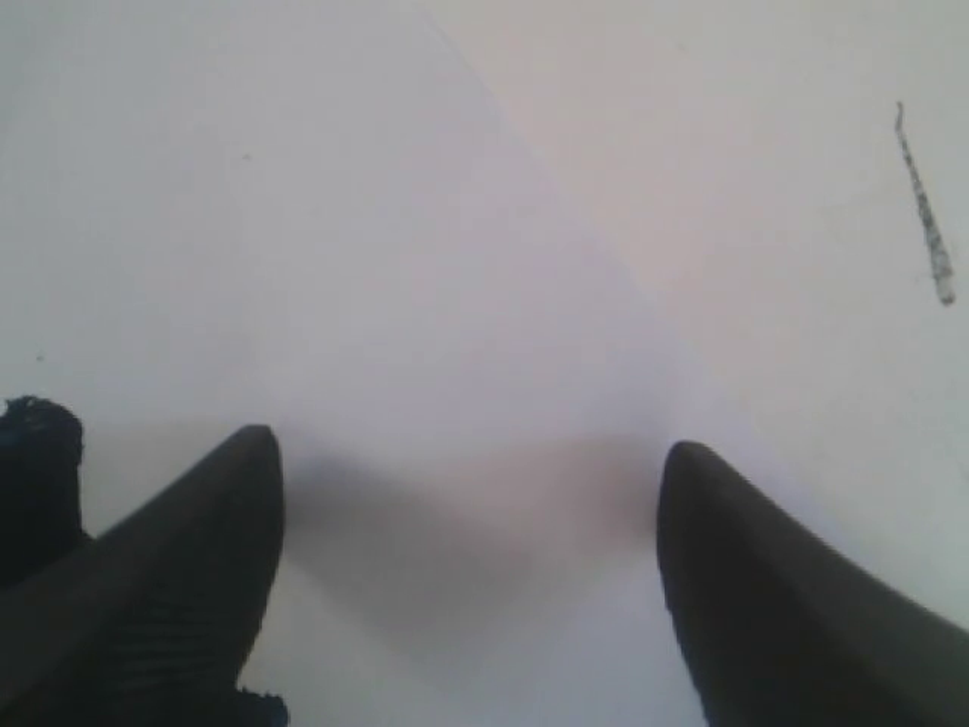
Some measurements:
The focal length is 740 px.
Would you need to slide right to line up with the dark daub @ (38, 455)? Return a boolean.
False
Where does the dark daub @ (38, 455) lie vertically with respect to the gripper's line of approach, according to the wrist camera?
1.0 cm up.
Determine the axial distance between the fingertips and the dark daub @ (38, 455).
0.8 cm.
